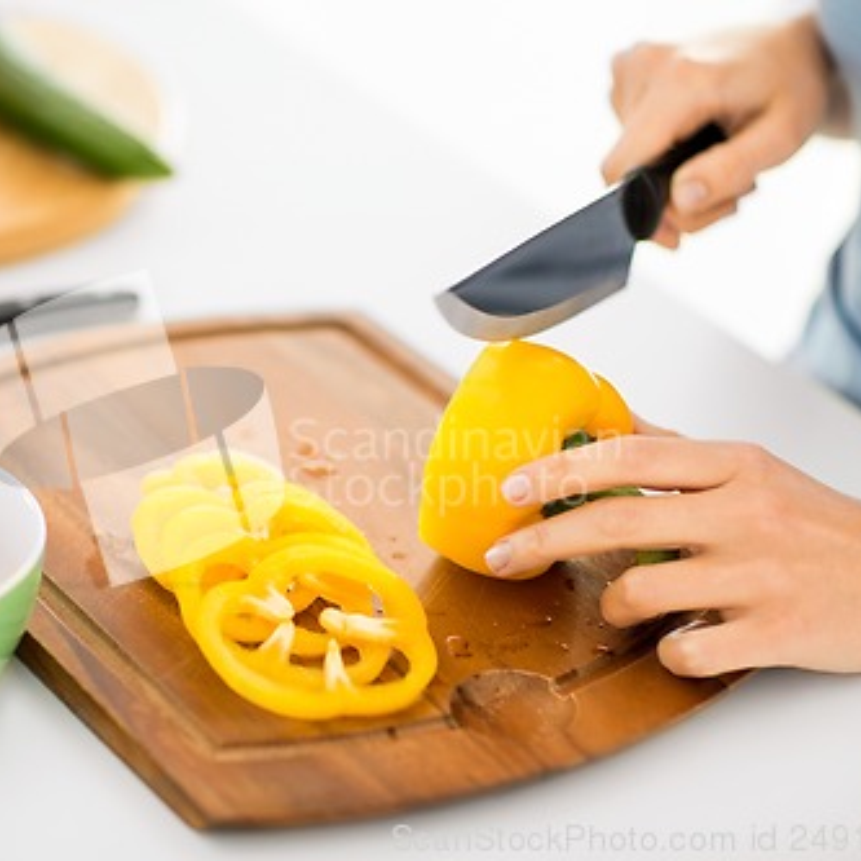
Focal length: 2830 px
<question>will need to grip the kitchen knife near (x=570, y=257), how wide is it
Reply in plain English.</question>
<answer>The kitchen knife near (x=570, y=257): about 3.2 cm.</answer>
<question>Okay, and how long is the pepper slice near (x=345, y=624)? Reply in plain English.</question>
<answer>8.2 cm, roughly.</answer>
<question>Need depth of the kitchen knife near (x=570, y=257) from the camera. Reply in plain English.</question>
<answer>It's 102.7 cm away.</answer>
